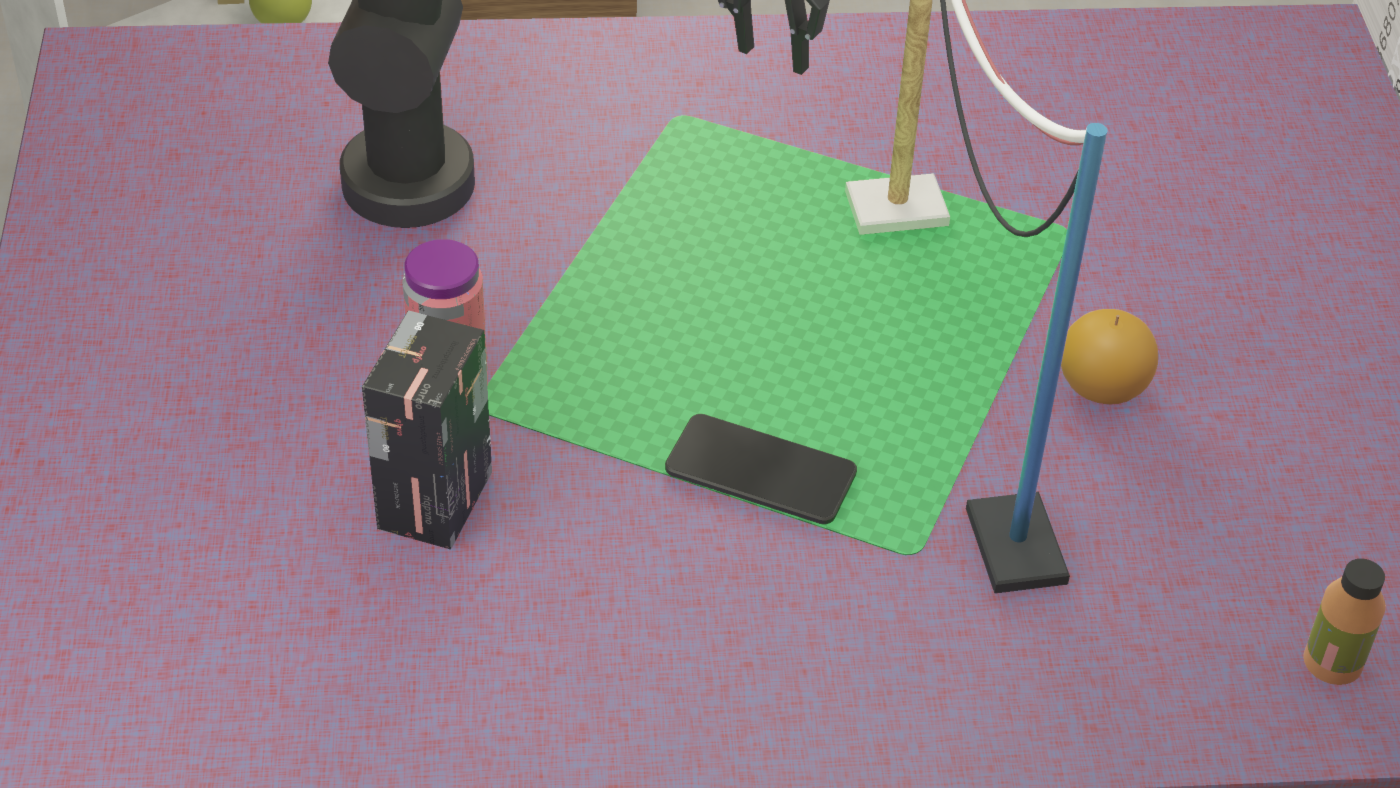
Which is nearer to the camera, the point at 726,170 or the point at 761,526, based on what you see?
the point at 761,526

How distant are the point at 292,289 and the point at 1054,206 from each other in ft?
2.337

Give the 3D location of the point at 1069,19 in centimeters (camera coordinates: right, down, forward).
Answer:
(38.0, -38.5, 240.7)

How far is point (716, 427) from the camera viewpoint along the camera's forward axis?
198.0 centimetres

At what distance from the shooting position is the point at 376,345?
2.050 meters

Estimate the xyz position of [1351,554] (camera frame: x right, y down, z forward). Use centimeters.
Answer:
(53.3, 13.1, 191.4)

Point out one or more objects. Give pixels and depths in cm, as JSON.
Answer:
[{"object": "phone", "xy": [761, 468], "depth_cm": 194.9}, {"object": "bottle", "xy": [1346, 624], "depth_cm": 177.1}]

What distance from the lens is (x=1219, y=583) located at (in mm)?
1889

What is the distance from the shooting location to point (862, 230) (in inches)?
85.04

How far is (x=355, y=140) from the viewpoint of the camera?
2188mm

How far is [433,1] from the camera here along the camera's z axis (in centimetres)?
201.7

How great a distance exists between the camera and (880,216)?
2162mm

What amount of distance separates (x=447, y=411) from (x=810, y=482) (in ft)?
1.074

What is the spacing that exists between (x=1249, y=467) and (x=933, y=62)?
23.22 inches

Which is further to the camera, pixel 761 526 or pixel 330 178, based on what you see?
pixel 330 178

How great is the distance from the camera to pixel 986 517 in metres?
1.909

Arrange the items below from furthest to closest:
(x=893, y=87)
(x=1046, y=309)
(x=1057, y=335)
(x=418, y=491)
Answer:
(x=893, y=87), (x=1046, y=309), (x=418, y=491), (x=1057, y=335)

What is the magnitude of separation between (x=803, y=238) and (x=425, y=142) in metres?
0.357
